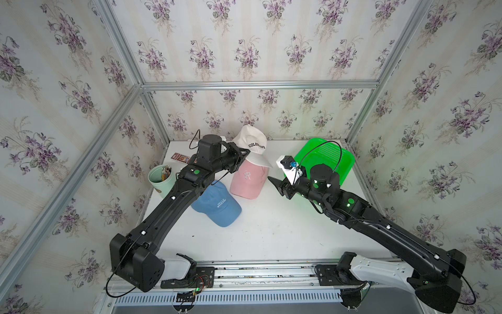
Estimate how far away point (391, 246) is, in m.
0.444
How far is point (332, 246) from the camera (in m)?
0.832
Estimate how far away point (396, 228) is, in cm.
44.6
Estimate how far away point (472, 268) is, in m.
0.610
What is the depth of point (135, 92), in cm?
88.3
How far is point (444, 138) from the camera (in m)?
0.700
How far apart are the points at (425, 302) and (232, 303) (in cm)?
56.8
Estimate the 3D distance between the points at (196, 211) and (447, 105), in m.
1.082
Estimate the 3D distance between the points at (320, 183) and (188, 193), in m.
0.337
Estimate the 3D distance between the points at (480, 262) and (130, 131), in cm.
139.4
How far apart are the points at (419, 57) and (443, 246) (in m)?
0.735
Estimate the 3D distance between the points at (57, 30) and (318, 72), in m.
0.986
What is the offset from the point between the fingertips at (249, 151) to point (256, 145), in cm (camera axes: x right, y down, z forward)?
2.7, -2.5, 4.5
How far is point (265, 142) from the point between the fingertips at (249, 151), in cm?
12.4
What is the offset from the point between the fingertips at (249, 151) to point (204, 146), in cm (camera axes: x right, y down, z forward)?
-12.5, -0.6, -19.6
